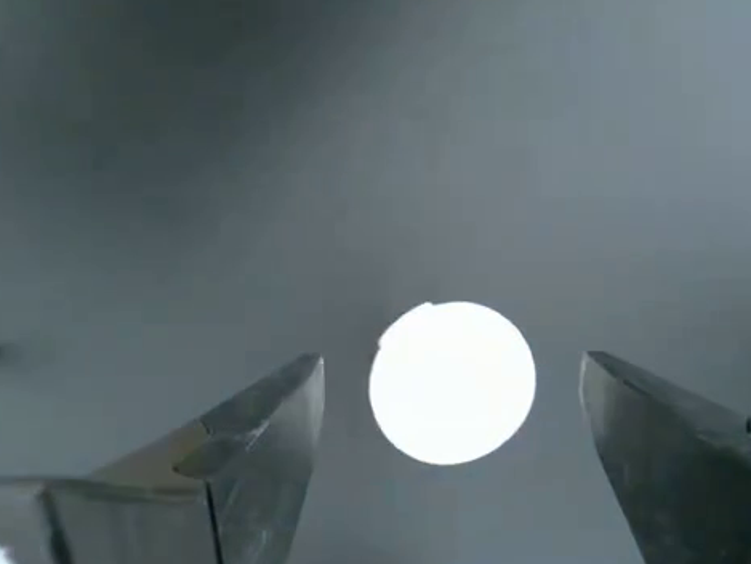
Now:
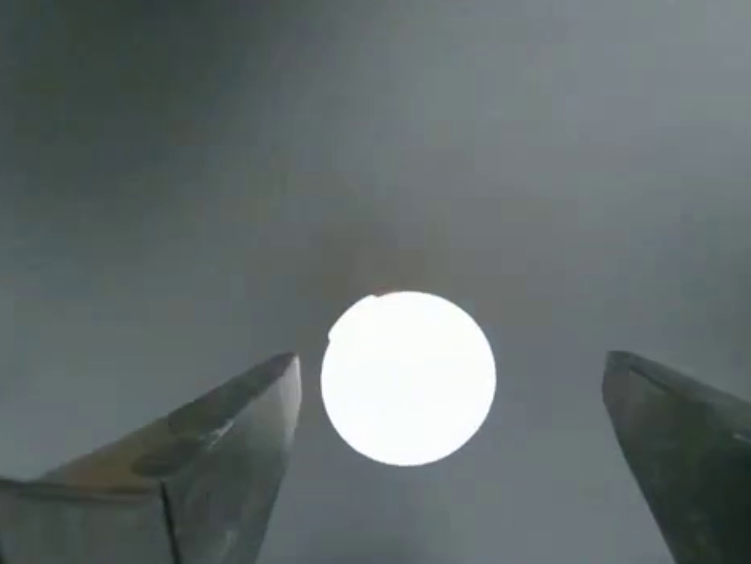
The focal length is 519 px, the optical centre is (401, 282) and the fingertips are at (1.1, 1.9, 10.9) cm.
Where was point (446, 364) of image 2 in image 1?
[493, 369]
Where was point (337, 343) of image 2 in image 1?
[387, 349]
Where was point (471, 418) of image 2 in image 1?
[509, 422]
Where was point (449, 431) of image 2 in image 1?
[486, 432]
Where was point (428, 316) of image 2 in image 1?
[478, 326]
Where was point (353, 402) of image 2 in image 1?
[400, 403]
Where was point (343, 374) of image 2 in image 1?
[395, 375]
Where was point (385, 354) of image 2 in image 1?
[440, 355]
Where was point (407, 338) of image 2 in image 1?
[461, 342]
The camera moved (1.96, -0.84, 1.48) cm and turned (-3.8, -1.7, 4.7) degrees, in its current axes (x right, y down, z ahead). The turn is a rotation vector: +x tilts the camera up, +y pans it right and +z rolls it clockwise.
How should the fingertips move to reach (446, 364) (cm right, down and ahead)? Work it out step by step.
Same point in image 1: (493, 369)
Lens distortion: small
Without the rotation = (493, 369) rotated by (3.8, 1.7, -4.7) degrees = (514, 326)
Shift in x = 514 − 446 = 68 px
Pixels from centre = 514 − 401 = 113 px
Depth = (focal length × move right − pixels from centre × move ahead) ÷ shift = (519 × 1.96 − 113 × 1.48) ÷ 68 = (1017.24 − 167.24) ÷ 68 = 850 ÷ 68 = 12.5 cm
Right of the camera = (x − centre x) × depth ÷ focal length = (446 − 401) × 12.5 ÷ 519 = 1.1 cm
Down from the camera = (y − centre y) × depth ÷ focal length = (364 − 282) × 12.5 ÷ 519 = 2.0 cm
From the fingertips = (right, down, depth) − fingertips = (1.1, 2.0, 12.5) − (1.1, 1.9, 10.9) = (0.0, 0.1, 1.6) cm
Between the fingers? maybe
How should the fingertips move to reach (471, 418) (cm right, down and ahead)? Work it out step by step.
Same point in image 1: (509, 422)
Lens distortion: small
Without the rotation = (509, 422) rotated by (3.8, 1.7, -4.7) degrees = (533, 377)
Shift in x = 533 − 471 = 62 px
Pixels from centre = 533 − 401 = 132 px
Depth = (focal length × move right − pixels from centre × move ahead) ÷ shift = (519 × 1.96 − 132 × 1.48) ÷ 62 = (1017.24 − 195.36) ÷ 62 = 821.88 ÷ 62 = 13.3 cm
Right of the camera = (x − centre x) × depth ÷ focal length = (471 − 401) × 13.3 ÷ 519 = 1.8 cm
Down from the camera = (y − centre y) × depth ÷ focal length = (418 − 282) × 13.3 ÷ 519 = 3.5 cm
From the fingertips = (right, down, depth) − fingertips = (1.8, 3.5, 13.3) − (1.1, 1.9, 10.9) = (0.7, 1.6, 2.4) cm
Between the fingers? no
